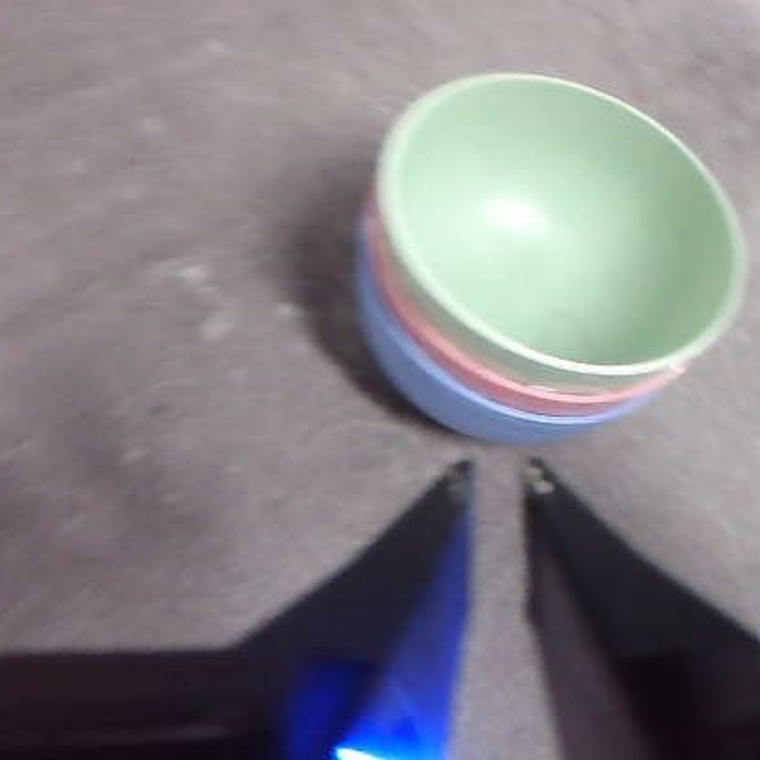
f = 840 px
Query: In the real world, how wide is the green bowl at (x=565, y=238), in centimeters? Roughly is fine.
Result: 15 centimeters
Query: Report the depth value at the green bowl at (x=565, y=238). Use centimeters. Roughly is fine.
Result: 42 centimeters
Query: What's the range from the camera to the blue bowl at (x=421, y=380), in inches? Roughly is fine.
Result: 13 inches
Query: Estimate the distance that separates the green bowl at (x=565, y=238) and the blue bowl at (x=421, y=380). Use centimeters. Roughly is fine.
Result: 13 centimeters
